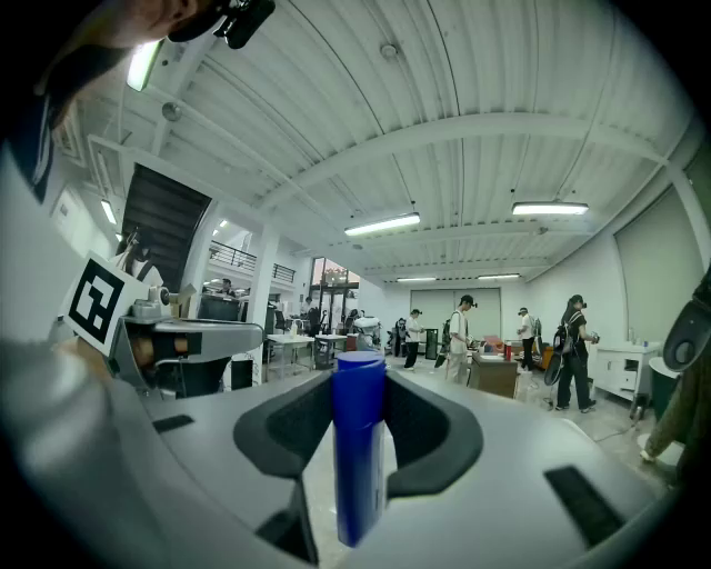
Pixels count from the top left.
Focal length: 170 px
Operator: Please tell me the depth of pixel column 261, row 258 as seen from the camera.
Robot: 255.5 centimetres
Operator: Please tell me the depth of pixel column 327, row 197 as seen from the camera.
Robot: 241.8 centimetres
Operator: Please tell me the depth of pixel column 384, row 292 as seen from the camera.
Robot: 653.0 centimetres
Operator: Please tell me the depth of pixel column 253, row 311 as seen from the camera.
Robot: 238.5 centimetres
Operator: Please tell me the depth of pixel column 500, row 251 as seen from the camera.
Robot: 346.1 centimetres
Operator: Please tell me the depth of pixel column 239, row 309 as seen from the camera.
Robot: 257.2 centimetres
